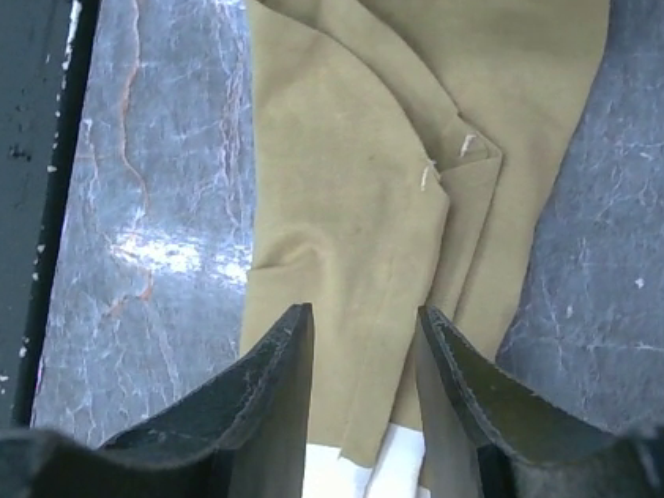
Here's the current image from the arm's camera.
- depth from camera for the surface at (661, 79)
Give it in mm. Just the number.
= 201
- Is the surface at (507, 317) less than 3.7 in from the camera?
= no
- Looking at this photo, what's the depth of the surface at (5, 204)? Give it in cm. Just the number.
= 25.6
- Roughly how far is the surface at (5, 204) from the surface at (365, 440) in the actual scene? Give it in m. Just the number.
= 0.171
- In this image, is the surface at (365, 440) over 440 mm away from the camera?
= no
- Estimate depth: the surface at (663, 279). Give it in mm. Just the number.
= 208
